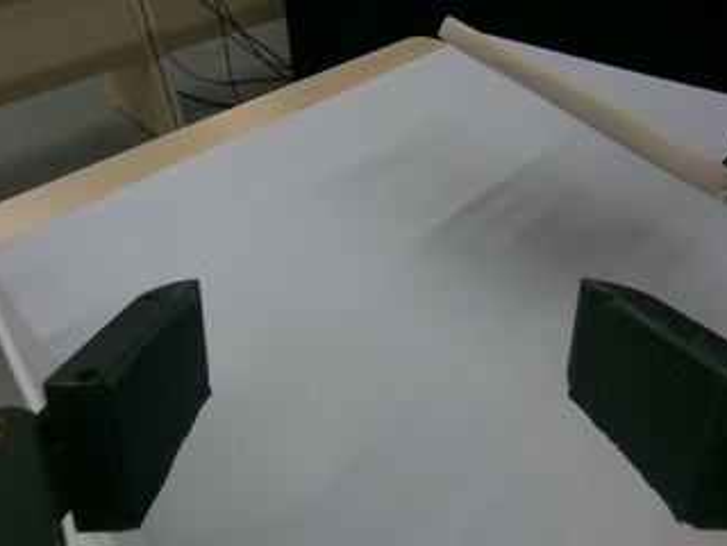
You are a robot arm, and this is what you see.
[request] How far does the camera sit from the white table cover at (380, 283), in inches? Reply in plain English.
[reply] The white table cover at (380, 283) is at a depth of 11.8 in.
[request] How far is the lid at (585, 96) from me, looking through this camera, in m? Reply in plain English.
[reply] The lid at (585, 96) sits 0.228 m from the camera.
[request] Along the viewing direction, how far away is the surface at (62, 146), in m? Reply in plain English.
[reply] The surface at (62, 146) appears at a camera distance of 1.834 m.
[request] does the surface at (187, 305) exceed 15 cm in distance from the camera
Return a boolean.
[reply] false
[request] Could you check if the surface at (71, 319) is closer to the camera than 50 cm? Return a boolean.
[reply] true
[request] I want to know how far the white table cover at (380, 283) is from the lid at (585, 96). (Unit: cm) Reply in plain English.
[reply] The distance from the white table cover at (380, 283) to the lid at (585, 96) is 14.6 cm.
